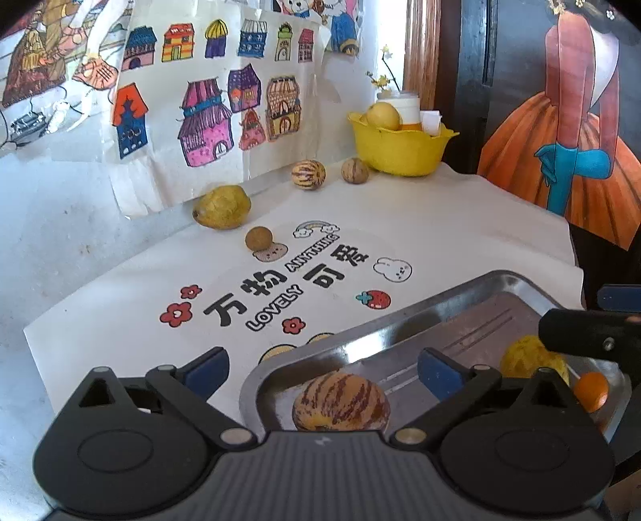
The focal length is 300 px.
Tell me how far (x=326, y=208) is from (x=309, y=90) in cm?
21.8

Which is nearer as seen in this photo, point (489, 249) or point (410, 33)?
point (489, 249)

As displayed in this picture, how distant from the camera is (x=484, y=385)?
0.079 metres

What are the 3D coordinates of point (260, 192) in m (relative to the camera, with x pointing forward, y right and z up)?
(0.445, -0.097, 0.133)

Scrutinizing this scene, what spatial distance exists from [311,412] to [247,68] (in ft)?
1.313

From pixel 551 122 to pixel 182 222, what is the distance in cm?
89.6

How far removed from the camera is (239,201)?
1.109 ft

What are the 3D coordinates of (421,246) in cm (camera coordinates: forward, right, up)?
(34.4, 11.8, 3.9)

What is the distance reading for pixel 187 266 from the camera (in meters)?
0.297

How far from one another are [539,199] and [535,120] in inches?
9.28

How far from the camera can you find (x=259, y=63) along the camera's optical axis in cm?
32.7

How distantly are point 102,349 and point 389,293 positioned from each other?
0.883 ft

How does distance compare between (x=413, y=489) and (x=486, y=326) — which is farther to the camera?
(x=486, y=326)

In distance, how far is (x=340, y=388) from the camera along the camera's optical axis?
14.7 cm

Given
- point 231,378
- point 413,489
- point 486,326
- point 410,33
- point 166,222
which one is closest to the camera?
point 413,489

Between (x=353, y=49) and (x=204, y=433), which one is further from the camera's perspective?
(x=353, y=49)

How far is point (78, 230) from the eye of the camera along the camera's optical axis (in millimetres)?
238

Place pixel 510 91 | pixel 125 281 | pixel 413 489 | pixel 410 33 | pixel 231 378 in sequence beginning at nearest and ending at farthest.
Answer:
pixel 413 489 → pixel 231 378 → pixel 125 281 → pixel 410 33 → pixel 510 91

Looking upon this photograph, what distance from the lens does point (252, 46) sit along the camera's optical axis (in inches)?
11.88

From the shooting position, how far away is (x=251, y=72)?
1.063 feet

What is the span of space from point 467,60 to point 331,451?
0.908m

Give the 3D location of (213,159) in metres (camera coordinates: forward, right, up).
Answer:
(0.346, -0.142, 0.154)

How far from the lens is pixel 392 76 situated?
0.497 meters
